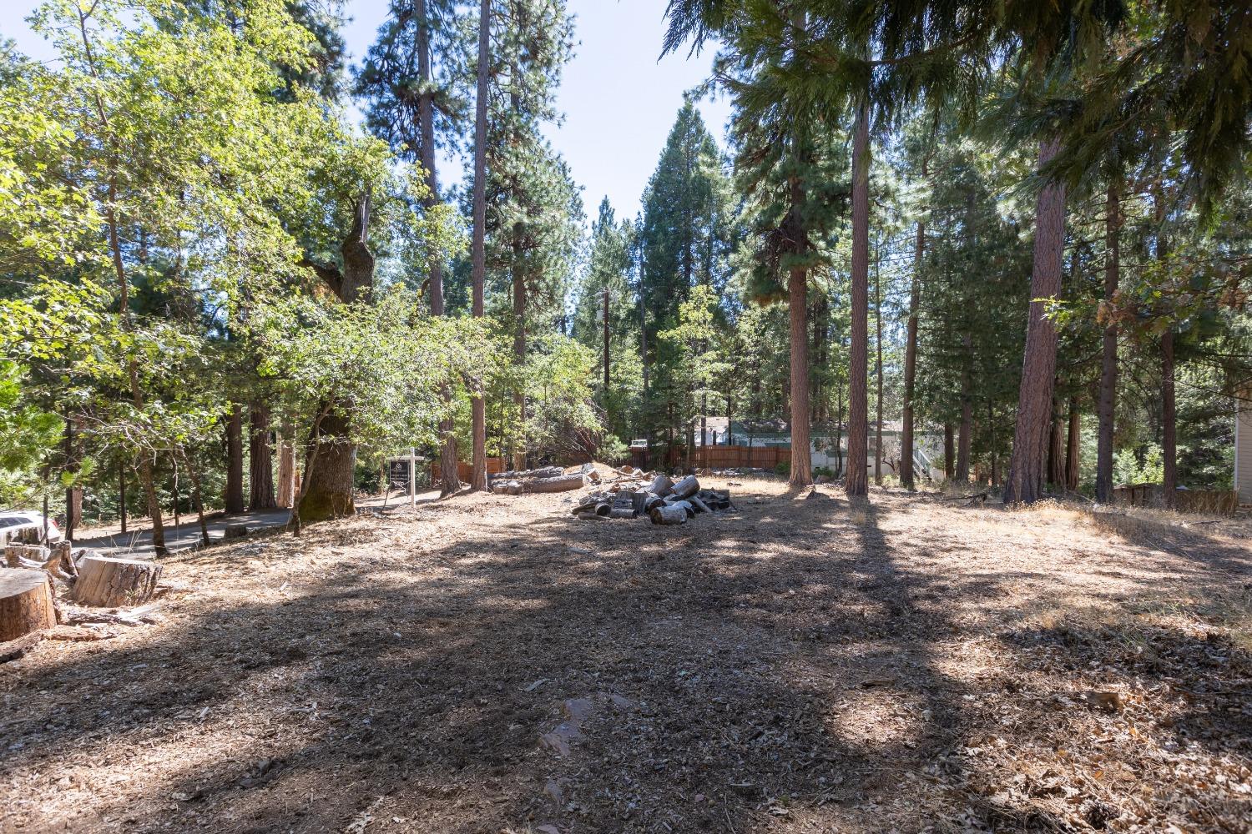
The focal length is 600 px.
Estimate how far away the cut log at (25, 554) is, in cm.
527.5
